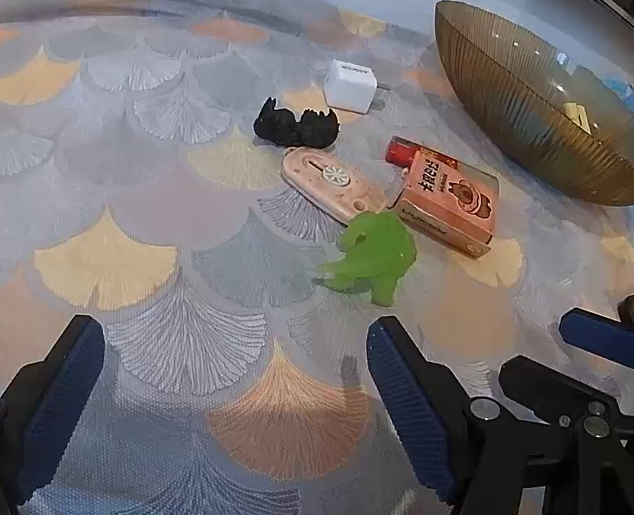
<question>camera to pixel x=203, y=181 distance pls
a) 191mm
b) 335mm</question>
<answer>a) 191mm</answer>
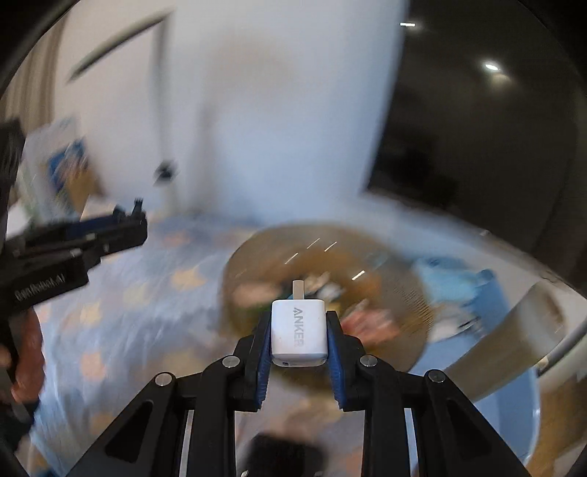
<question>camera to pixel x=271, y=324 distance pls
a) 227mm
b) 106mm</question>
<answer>b) 106mm</answer>
